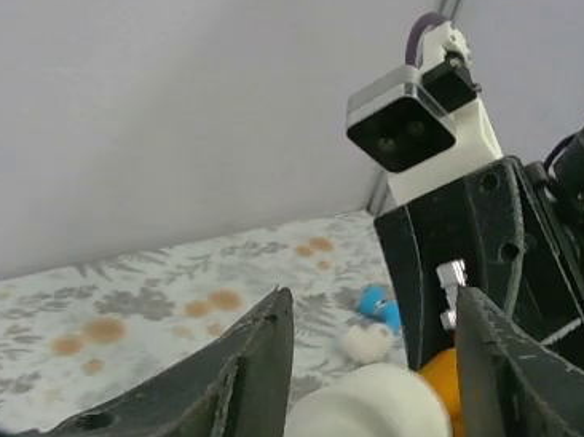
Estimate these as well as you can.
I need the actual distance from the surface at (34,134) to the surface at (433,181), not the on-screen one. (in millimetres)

Looks like 484 mm.

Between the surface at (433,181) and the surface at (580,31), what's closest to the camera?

The surface at (433,181) is closer to the camera.

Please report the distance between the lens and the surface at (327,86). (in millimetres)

It's roughly 885 mm from the lens.

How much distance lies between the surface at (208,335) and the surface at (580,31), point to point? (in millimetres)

I'd say 622 mm.

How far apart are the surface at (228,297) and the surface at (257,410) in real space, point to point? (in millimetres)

Approximately 678 mm.

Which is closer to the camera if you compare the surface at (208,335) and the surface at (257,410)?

Looks like the surface at (257,410).

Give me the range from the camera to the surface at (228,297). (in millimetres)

Roughly 780 mm from the viewpoint.

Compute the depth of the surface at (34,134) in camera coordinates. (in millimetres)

658 mm, roughly.

